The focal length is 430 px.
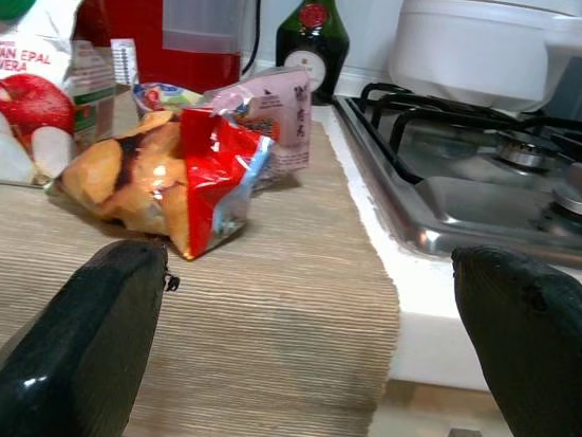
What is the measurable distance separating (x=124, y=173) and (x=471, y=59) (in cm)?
39.0

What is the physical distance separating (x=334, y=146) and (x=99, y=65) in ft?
0.752

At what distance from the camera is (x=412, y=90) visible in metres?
0.483

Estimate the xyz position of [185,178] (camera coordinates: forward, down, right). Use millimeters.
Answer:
(162, -15, -40)

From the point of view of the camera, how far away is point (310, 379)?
0.169m

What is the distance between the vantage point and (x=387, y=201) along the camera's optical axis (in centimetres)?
26.2

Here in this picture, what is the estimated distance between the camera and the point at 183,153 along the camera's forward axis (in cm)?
16.6

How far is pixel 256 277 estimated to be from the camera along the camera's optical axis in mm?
166

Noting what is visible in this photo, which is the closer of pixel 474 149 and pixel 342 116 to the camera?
pixel 474 149

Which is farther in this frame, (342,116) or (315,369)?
(342,116)

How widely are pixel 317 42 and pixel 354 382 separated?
0.466m

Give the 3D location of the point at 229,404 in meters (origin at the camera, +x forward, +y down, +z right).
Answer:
(0.174, 0.076, -0.025)

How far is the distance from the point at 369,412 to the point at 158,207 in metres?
0.118

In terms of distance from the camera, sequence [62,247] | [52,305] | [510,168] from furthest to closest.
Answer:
[510,168] > [62,247] > [52,305]

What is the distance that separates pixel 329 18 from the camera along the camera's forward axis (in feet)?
1.765

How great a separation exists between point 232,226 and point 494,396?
4.72 inches

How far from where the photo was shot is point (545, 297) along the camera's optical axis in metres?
0.072

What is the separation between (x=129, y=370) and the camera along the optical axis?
0.076 meters

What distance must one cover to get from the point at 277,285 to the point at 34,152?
0.129 metres

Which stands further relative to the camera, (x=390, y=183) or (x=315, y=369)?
(x=390, y=183)

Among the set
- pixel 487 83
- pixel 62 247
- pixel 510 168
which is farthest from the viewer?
pixel 487 83

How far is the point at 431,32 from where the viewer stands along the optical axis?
446 millimetres

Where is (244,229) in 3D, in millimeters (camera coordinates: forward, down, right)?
(202, 5, -22)
